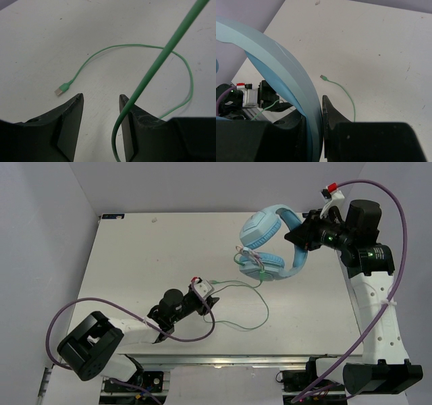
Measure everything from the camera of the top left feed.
the spot at pixel (198, 111) further than 30 cm from cam
no

How far does the spot at pixel (36, 122) lie from the point of view of this shot in centimeters?
roughly 7.0 cm

How far away does the spot at pixel (120, 90) sit from the point where this was shot in centimeters?
roughly 26.2 cm

whats closer to the camera the spot at pixel (108, 53) or the spot at pixel (15, 24)
the spot at pixel (108, 53)

Next: the spot at pixel (49, 54) or the spot at pixel (115, 90), which is closer to the camera?
the spot at pixel (115, 90)

Using depth, how far is the spot at pixel (120, 90) from the spot at pixel (36, 122) in centimeters?
roughly 20.4 cm

For the log: distance between the spot at pixel (115, 90) and the spot at pixel (198, 111) in centimeters?
roughly 15.0 cm

